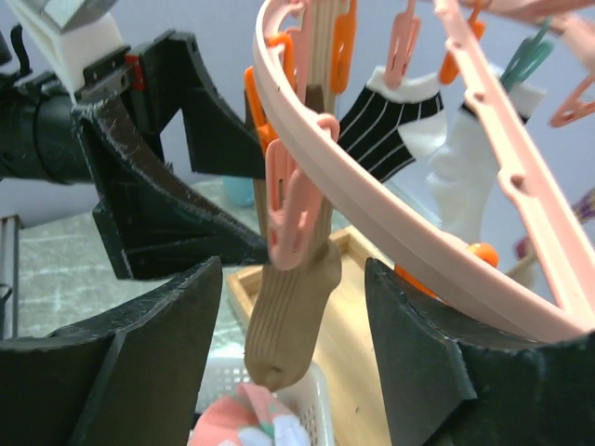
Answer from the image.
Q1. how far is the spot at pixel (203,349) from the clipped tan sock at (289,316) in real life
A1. Best guess: 242mm.

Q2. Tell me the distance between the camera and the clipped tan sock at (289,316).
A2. 357mm, roughly.

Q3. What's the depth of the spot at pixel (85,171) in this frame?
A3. Looks like 209mm.

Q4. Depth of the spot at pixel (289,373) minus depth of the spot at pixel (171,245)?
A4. By about 173mm.

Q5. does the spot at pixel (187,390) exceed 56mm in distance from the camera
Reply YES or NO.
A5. YES

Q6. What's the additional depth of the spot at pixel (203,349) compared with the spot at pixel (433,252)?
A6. The spot at pixel (203,349) is 27mm farther back.

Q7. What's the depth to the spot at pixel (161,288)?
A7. Somewhere near 107mm.

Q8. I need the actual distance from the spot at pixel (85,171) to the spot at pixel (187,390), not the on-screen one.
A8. roughly 159mm

